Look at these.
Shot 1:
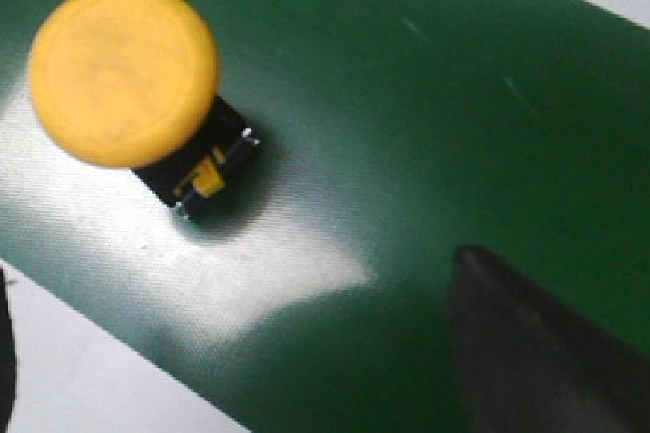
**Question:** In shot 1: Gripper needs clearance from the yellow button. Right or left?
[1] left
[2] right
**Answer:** 2

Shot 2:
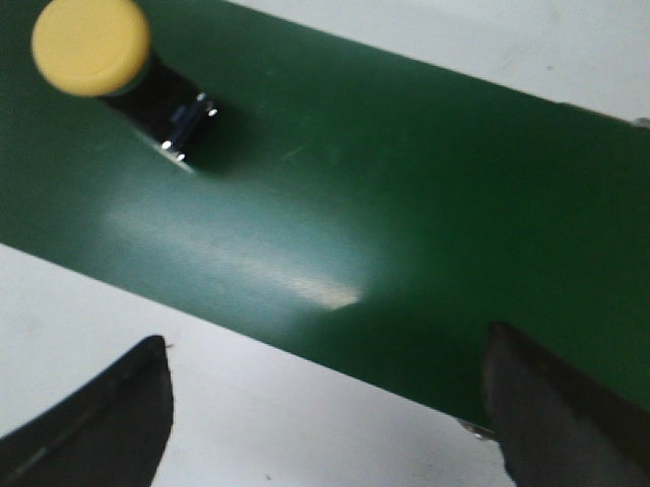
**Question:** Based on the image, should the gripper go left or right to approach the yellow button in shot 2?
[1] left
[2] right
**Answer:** 1

